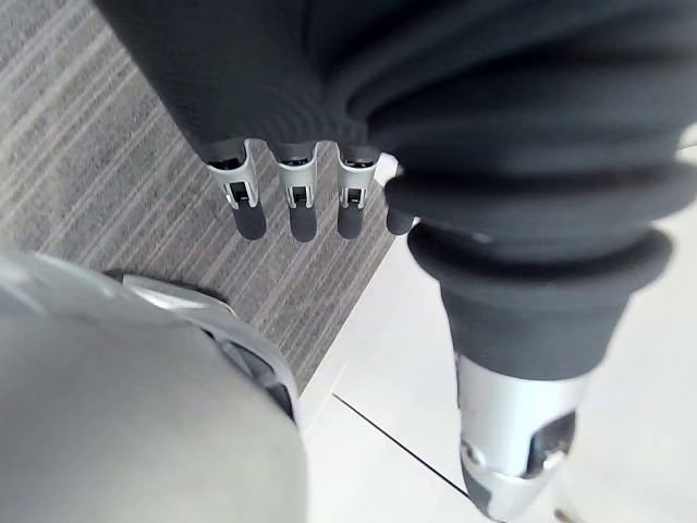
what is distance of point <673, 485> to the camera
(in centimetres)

20.5

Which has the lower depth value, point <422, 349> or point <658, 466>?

point <658, 466>

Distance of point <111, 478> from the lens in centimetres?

9.6

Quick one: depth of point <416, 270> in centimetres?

57.8

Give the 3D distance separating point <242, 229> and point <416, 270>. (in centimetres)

43.9

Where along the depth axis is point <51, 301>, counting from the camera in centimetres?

15.1

